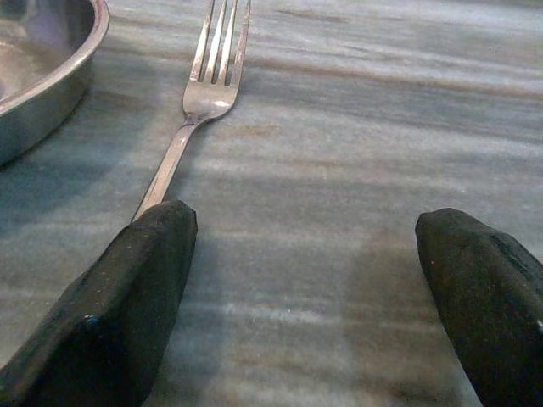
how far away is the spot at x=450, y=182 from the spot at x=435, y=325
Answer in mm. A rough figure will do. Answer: 57 millimeters
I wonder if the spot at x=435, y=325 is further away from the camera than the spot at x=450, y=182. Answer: no
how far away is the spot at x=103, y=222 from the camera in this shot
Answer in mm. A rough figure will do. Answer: 102 millimeters
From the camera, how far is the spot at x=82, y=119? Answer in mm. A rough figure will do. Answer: 130 millimeters
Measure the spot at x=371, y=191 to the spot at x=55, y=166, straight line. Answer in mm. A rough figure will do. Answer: 106 millimeters
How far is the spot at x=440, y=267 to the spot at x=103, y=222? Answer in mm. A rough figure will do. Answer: 93 millimeters
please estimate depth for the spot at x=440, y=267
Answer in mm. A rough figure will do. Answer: 84 millimeters
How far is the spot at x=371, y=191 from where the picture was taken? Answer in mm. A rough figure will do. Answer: 120 millimeters
